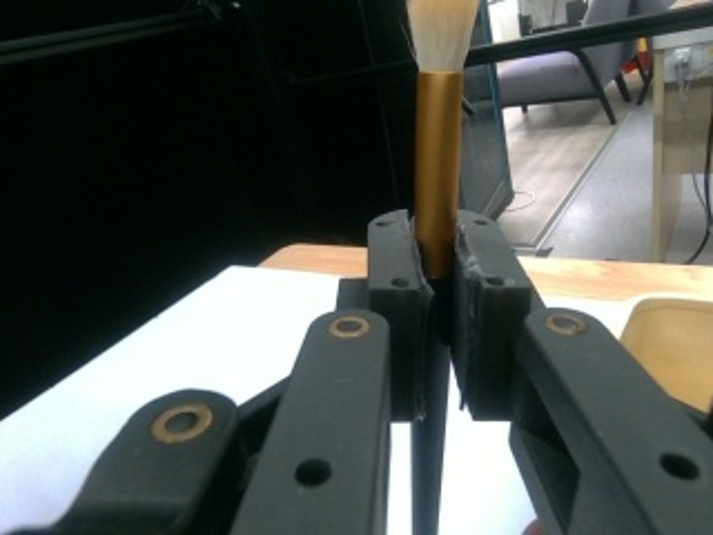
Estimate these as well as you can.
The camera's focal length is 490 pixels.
Give me the range from the camera to the brush at pixel 437,123. Measure in mm.
96 millimeters.

Depth of pixel 350,393 from the viewer, in mm?
That's 61 millimeters.

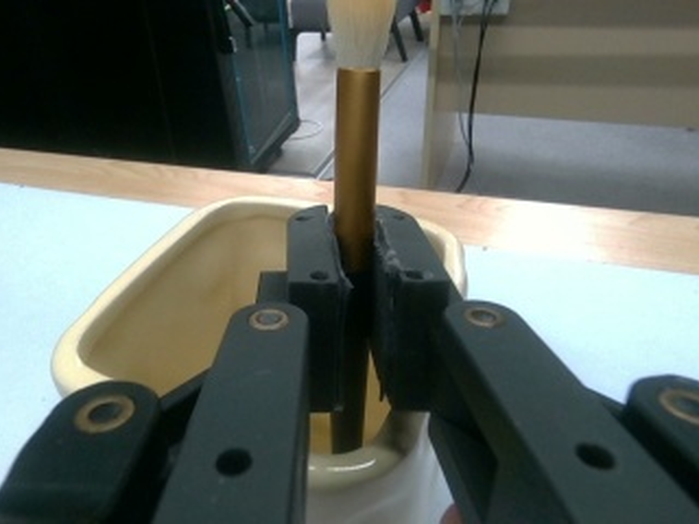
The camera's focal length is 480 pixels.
Give me the range from the camera to the brush at pixel 357,164. Measure in mm.
100 millimeters.

Depth of pixel 12,365 from the viewer, in mm?
That's 242 millimeters.

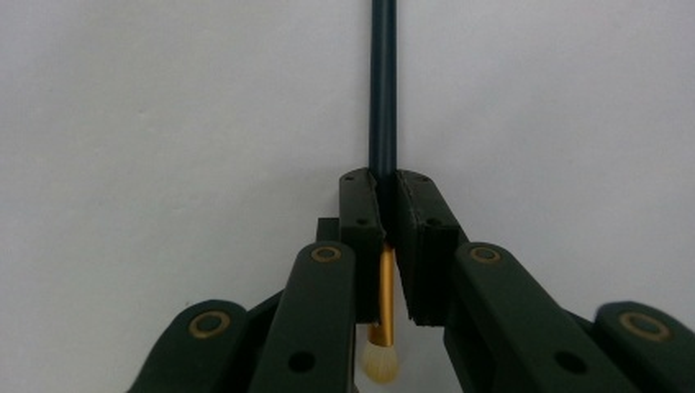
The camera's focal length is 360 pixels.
Give me the range from the camera to the thin brush at pixel 382,81. Measure in mm.
102 millimeters.

Depth of pixel 651,54 from the viewer, in mm?
That's 105 millimeters.

